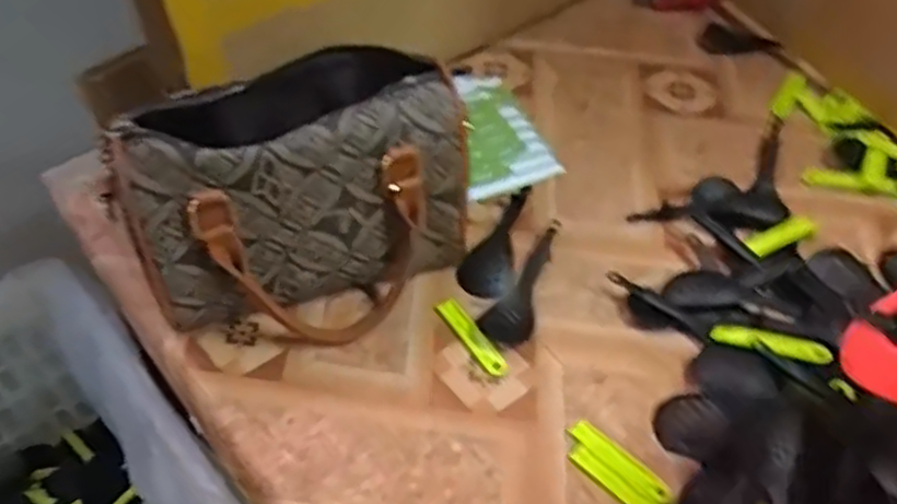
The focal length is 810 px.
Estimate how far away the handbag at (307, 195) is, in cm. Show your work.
Endpoints: (109, 192), (468, 192)
Real span ≈ 24.8 cm
Span in the image = 468 - 109 = 359 px
Depth = focal length * real span / span in the image = 810 * 24.8 / 359 = 56.0 cm
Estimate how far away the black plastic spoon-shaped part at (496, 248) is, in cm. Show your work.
Endpoints: (530, 190), (458, 286)
Real span ≈ 9.7 cm
Span in the image = sqrt((530 - 458)^2 + (286 - 190)^2) = 120 px
Depth = focal length * real span / span in the image = 810 * 9.7 / 120 = 65.5 cm
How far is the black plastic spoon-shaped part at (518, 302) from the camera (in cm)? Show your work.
Endpoints: (558, 224), (478, 328)
Real span ≈ 10.0 cm
Span in the image = sqrt((558 - 478)^2 + (328 - 224)^2) = 131 px
Depth = focal length * real span / span in the image = 810 * 10.0 / 131 = 61.8 cm
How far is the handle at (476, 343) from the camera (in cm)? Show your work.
Endpoints: (440, 302), (504, 377)
Real span ≈ 7.2 cm
Span in the image = sqrt((504 - 440)^2 + (377 - 302)^2) = 99 px
Depth = focal length * real span / span in the image = 810 * 7.2 / 99 = 58.9 cm
